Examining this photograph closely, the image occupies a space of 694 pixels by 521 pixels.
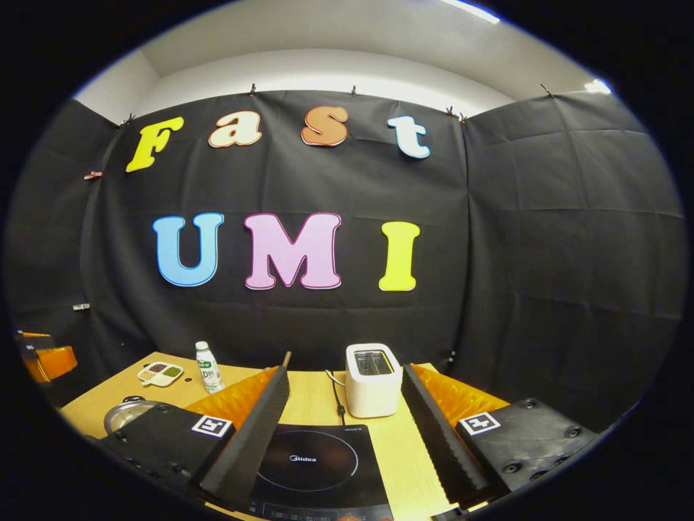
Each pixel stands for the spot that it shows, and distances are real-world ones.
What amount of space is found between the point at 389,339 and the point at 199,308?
815 millimetres

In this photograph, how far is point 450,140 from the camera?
99.9 centimetres

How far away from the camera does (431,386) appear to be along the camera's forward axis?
10.6cm

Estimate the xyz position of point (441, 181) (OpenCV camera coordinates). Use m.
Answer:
(0.442, -0.420, 0.969)

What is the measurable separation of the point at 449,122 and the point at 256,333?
1559 mm

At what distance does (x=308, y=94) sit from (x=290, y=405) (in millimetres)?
1405

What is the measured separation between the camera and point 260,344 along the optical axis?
2.773 ft

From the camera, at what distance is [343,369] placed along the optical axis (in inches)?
35.41

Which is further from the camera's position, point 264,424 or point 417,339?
point 417,339

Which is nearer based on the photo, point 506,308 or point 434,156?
point 506,308

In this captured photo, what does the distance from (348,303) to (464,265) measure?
57.3cm

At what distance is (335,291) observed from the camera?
88.4 cm

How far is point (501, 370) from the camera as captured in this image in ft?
2.387

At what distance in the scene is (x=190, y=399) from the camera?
1.499 ft

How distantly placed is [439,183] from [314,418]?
3.714 ft

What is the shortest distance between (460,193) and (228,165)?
106.2 centimetres

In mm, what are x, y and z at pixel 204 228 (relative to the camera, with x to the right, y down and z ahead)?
(-562, -148, 783)

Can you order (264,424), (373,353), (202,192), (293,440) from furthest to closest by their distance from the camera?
(202,192), (373,353), (293,440), (264,424)

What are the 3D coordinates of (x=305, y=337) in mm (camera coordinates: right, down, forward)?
(-166, 349, 871)

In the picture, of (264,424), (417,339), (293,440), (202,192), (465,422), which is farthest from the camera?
(417,339)

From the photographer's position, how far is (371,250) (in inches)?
35.54

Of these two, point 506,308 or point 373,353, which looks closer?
point 373,353

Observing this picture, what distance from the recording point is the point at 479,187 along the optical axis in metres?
0.961
